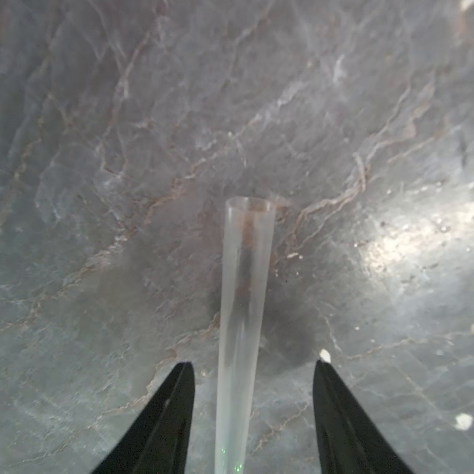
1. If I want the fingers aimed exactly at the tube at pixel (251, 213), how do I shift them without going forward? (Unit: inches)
Left 0.0 inches; up 2.0 inches.
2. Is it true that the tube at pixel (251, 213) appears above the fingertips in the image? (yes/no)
Yes.
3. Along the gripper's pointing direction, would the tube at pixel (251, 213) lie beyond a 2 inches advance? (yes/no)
No.
